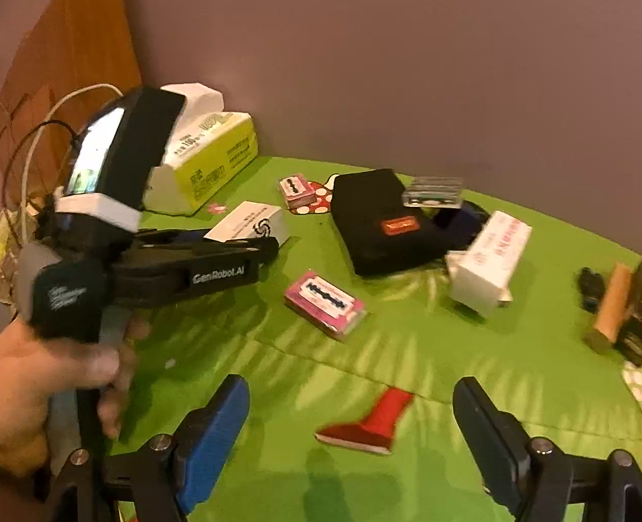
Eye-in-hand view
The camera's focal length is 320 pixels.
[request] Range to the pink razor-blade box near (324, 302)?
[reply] Roughly 189 millimeters.
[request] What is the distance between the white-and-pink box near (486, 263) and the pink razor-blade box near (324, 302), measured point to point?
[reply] It comes to 99 millimeters.
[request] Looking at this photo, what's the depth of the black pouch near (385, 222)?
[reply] 199 millimeters from the camera.
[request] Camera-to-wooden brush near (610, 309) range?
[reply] 148 millimeters, roughly.
